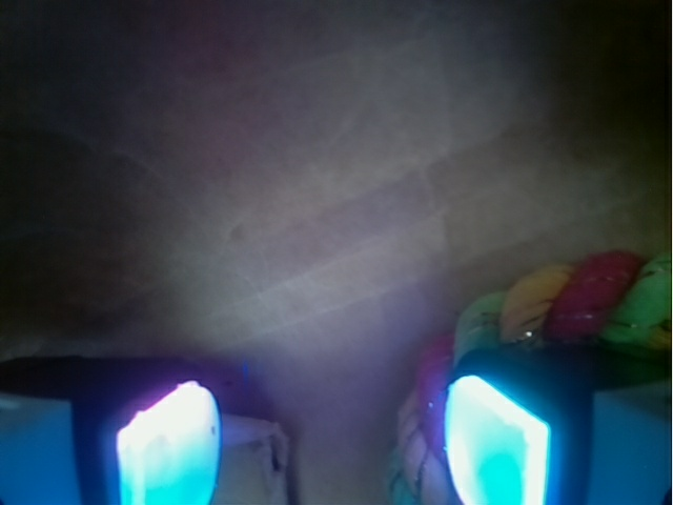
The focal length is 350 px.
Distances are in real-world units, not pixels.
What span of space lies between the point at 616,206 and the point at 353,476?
79 millimetres

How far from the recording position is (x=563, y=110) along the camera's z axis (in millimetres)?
64

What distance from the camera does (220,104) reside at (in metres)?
0.072

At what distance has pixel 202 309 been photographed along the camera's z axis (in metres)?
0.081

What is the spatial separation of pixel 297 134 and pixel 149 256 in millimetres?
44

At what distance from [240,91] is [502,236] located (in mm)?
63

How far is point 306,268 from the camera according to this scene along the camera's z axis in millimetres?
78

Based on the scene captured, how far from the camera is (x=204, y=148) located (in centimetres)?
7.5

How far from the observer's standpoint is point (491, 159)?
0.228 ft

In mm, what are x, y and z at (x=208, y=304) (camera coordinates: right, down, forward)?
(-26, 11, 81)

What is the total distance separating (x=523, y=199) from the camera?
0.070 meters

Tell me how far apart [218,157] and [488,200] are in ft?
0.192

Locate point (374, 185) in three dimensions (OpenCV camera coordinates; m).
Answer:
(0.012, -0.015, 0.074)

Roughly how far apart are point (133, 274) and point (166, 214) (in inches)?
0.65

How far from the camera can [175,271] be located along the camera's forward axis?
0.081 meters

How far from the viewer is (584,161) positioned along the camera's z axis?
0.217 feet

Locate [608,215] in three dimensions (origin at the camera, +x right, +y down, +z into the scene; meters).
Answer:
(0.059, -0.009, 0.066)
